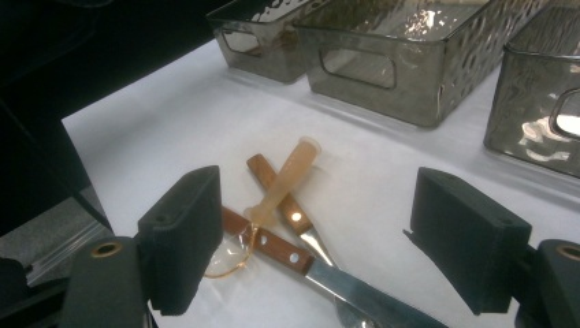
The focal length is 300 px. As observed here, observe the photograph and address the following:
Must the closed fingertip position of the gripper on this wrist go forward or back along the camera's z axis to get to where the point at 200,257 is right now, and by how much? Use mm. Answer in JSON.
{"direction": "back", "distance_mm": 32}

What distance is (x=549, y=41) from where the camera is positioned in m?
0.228

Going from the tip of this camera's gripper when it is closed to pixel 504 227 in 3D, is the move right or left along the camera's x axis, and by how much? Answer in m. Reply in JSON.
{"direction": "right", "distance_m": 0.038}

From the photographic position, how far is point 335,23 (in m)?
0.328

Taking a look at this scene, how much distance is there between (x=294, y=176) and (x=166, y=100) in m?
0.292

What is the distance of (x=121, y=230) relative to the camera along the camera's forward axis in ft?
0.847

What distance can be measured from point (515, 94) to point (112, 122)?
0.457 meters

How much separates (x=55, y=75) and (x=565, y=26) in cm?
129.5

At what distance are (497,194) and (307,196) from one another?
12.7cm

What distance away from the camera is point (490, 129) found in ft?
0.669

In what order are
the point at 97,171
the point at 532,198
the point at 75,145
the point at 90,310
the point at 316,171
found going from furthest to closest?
1. the point at 75,145
2. the point at 97,171
3. the point at 316,171
4. the point at 532,198
5. the point at 90,310

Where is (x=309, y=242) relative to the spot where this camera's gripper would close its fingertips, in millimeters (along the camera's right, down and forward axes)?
(5, 42, 81)

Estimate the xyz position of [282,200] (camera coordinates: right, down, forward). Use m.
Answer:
(-0.005, 0.026, 0.219)

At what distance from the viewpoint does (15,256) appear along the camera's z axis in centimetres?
128.8

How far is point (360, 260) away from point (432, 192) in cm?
10.9

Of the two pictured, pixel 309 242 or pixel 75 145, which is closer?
pixel 309 242

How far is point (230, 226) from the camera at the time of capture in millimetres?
216

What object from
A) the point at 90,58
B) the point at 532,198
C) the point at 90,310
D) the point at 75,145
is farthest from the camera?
the point at 90,58

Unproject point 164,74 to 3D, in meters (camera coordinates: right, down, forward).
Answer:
(-0.211, -0.155, 0.503)

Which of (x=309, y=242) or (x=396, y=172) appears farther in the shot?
(x=396, y=172)

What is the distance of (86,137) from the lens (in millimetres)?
409

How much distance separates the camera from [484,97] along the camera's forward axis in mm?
258

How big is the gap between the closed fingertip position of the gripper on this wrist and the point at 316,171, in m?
0.137

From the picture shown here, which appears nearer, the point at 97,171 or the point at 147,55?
the point at 97,171

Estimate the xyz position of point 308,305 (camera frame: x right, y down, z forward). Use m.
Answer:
(0.011, 0.082, 0.172)

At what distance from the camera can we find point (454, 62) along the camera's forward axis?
0.219m

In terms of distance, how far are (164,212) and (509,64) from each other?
0.197 meters
